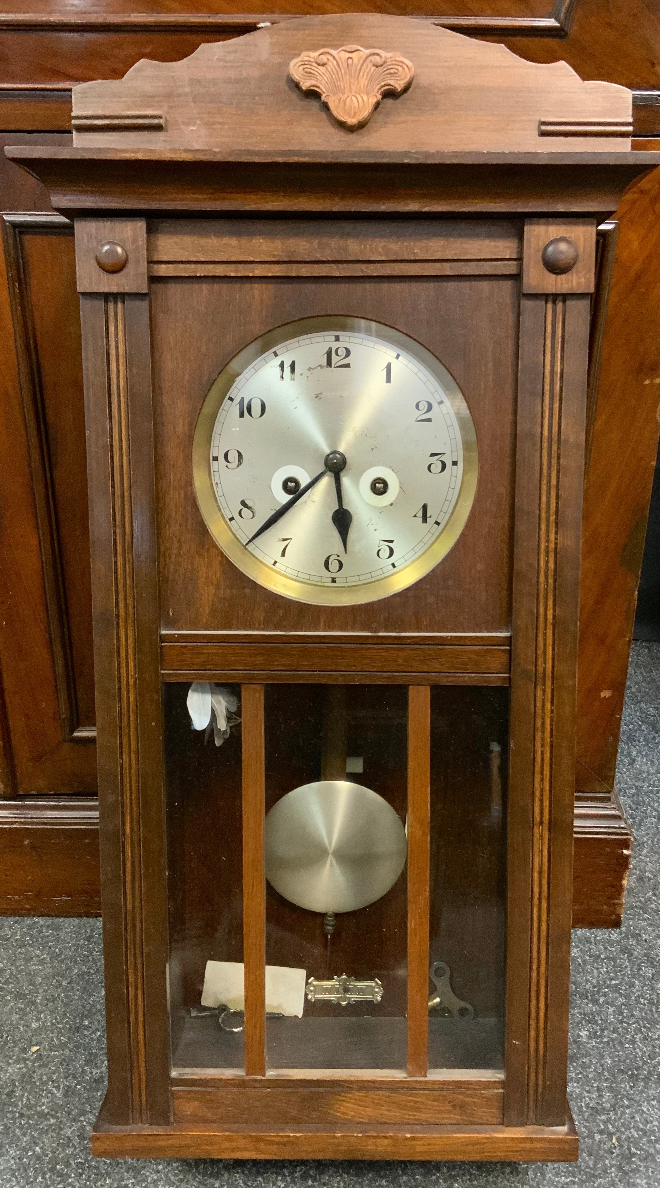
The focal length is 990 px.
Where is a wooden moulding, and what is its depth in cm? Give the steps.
Position in the image: (395, 118)
Opposite edges: (77, 94), (628, 94)
Apparent span = 628 - 77 = 551 px
Real span ≈ 35.3 cm
Distance from the camera = focal length × real span / apparent span = 990 × 35.3 / 551 = 63.4 cm
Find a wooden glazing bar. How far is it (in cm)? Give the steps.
Position in the image: (255, 873)
Opposite edges: (252, 684), (255, 1073)
Apparent span = √((255 - 252)² + (1073 - 684)²) = 389 px
Real span ≈ 27.5 cm
Distance from the camera = focal length × real span / apparent span = 990 × 27.5 / 389 = 70.0 cm
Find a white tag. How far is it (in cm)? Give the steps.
Position in the image: (234, 991)
Opposite edges: (204, 983), (304, 992)
Apparent span = √((304 - 204)² + (992 - 983)²) = 100 px
Real span ≈ 7.3 cm
Distance from the camera = focal length × real span / apparent span = 990 × 7.3 / 100 = 72.3 cm
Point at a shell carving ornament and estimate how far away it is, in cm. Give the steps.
Position in the image: (351, 80)
Opposite edges: (291, 76), (411, 81)
Apparent span = √((411 - 291)² + (81 - 76)²) = 120 px
Real span ≈ 7.6 cm
Distance from the camera = focal length × real span / apparent span = 990 × 7.6 / 120 = 62.7 cm
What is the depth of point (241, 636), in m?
0.674
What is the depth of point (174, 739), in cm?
69.5
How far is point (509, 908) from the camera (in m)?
0.688
